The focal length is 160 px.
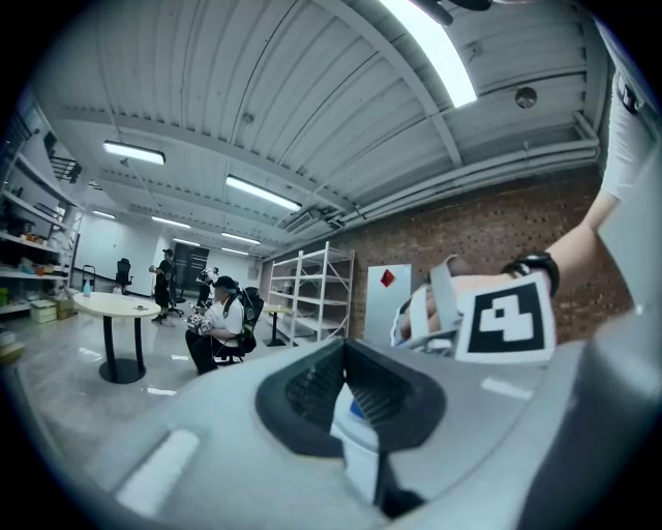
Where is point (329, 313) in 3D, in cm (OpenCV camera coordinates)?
(-14.2, 101.9, 293.2)

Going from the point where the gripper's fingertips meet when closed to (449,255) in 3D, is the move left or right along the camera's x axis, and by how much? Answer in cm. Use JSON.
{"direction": "right", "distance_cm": 131.4}

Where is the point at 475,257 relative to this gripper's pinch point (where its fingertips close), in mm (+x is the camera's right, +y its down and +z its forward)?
(1497, -92, 1252)

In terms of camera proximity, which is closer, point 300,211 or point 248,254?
point 300,211

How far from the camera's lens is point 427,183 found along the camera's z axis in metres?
1.51

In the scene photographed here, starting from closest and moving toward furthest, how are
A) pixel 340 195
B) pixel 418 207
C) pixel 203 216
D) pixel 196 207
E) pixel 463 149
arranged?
1. pixel 463 149
2. pixel 418 207
3. pixel 340 195
4. pixel 196 207
5. pixel 203 216

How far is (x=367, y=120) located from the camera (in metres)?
1.19

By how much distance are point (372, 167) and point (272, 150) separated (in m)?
1.29

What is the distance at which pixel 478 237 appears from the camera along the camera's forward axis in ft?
4.46

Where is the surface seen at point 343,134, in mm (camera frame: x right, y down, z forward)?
(75, -1342, 1375)

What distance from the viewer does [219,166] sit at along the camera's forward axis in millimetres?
1787

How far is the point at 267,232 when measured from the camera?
169.08 inches

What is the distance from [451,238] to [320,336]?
2.15 m

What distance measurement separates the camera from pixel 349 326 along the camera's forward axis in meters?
2.51

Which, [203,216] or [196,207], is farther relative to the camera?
[203,216]

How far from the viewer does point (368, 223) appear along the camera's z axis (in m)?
2.68

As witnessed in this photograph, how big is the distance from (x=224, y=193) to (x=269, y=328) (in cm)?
320.4

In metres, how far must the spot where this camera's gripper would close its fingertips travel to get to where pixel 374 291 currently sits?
1.58

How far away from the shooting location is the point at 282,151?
1.64m

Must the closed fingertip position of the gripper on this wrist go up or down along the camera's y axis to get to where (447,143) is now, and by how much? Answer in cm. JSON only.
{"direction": "up", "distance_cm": 119.0}

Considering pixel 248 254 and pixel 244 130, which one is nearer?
pixel 244 130

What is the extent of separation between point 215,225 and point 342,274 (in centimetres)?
407.1

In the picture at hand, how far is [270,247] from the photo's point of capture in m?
4.86

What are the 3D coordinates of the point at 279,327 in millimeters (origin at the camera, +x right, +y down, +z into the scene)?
(-1366, 1605, 3437)

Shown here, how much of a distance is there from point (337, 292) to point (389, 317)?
1548mm

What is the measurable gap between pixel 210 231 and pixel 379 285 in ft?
15.93

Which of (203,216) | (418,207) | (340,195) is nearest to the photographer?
(418,207)
